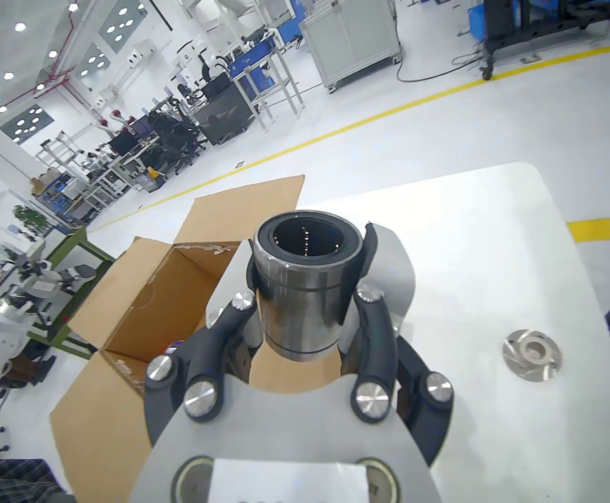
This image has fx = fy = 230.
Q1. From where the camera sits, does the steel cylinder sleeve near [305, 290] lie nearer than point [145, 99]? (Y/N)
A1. Y

